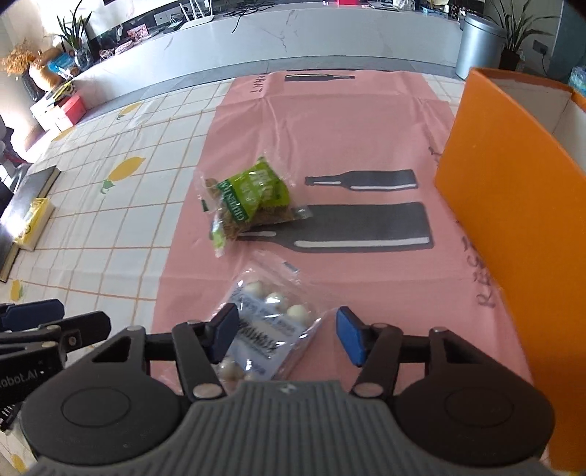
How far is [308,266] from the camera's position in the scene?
0.192 m

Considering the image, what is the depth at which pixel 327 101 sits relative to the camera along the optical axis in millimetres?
292

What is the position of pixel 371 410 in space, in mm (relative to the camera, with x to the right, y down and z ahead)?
(17, 34, 48)

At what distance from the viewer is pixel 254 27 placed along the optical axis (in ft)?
3.611

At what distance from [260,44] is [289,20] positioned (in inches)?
8.40

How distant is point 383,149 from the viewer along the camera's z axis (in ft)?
0.799

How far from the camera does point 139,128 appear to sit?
1.068ft

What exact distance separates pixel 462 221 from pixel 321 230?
0.383 ft

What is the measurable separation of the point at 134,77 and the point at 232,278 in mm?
1813

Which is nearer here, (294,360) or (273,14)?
(294,360)

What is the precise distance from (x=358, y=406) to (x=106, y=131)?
494 mm

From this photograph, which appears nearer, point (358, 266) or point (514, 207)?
point (514, 207)

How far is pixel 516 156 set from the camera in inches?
4.49

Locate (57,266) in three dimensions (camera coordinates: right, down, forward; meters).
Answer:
(-0.258, 0.021, 0.224)

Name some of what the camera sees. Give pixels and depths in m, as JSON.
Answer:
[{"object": "green snack bag", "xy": [249, 201], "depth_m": 0.184}, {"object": "orange box", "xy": [513, 220], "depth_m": 0.133}, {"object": "pink mat", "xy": [330, 147], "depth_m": 0.252}]

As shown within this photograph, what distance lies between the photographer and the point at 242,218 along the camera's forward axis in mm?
187

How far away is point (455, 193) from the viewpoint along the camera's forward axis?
18.9 centimetres

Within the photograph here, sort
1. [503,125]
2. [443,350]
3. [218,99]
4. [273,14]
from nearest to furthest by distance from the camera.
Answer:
[443,350] < [503,125] < [218,99] < [273,14]
